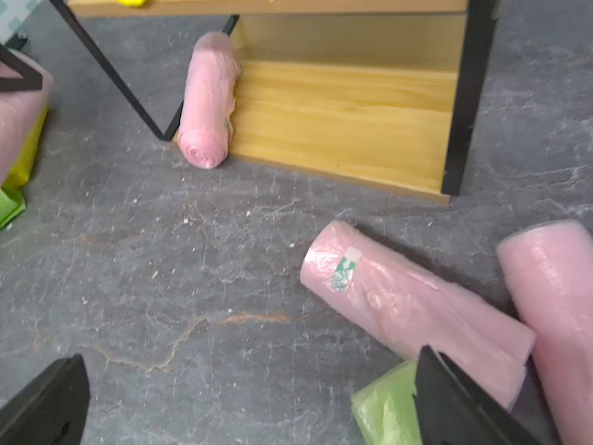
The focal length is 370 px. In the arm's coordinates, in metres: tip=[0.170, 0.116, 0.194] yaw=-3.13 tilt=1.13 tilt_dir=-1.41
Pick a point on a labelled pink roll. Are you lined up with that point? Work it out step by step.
Labelled pink roll: pixel (411, 308)
Going straight down, the gripper lands at: (336, 439)
Offset right in the picture ≈ 0.059 m
Offset up in the picture ≈ 0.056 m
Picture right, in the arm's axes = (cos(yaw), sin(yaw)) = (cos(-3.13), sin(-3.13)) = (-1.000, -0.012)
Picture up, in the arm's axes = (-sin(yaw), cos(yaw)) = (0.012, -1.000)
Move = offset right · picture right + offset up · picture up = 0.059 · (-1.000, -0.012) + 0.056 · (0.012, -1.000) = (-0.058, -0.057) m
New position = tip + move = (0.170, 0.116) + (-0.058, -0.057) = (0.112, 0.059) m
Length of the move = √((-0.058)² + (-0.057)²) = 0.081 m
Lined up (within 0.02 m)? 0.081 ≥ 0.02, so no
